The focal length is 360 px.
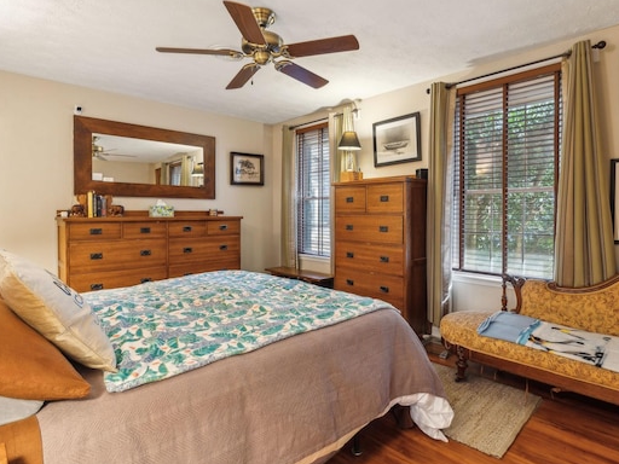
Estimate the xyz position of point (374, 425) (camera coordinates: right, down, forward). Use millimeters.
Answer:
(393, 1161, 2163)

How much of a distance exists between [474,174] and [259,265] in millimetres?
3274

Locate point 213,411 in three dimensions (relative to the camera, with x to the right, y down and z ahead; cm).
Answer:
(-32, 60, 125)

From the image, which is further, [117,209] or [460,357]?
[117,209]

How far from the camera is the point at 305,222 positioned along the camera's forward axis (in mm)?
5065

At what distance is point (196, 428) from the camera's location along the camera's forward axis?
1.21m

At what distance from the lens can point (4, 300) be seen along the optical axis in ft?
4.61

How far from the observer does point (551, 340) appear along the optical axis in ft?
7.46

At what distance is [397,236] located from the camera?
131 inches

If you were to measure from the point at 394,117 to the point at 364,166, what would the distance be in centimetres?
66

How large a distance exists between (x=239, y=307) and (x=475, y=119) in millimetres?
2741

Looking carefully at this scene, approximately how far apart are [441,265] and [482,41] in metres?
1.91

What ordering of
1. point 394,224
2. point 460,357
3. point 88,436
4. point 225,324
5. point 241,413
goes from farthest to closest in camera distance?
point 394,224, point 460,357, point 225,324, point 241,413, point 88,436

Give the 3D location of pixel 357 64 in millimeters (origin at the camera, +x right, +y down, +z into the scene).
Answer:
(436, -1508, 3193)

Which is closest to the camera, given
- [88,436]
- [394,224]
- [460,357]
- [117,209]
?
[88,436]

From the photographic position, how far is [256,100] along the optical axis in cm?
427

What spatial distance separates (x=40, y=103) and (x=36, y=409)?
12.1 feet

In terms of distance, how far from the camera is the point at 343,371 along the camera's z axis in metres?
1.66

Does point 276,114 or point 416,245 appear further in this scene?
point 276,114

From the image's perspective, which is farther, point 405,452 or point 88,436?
point 405,452

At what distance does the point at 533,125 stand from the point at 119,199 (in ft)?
14.1

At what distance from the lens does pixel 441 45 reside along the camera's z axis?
9.14 feet

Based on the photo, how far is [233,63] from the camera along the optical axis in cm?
320
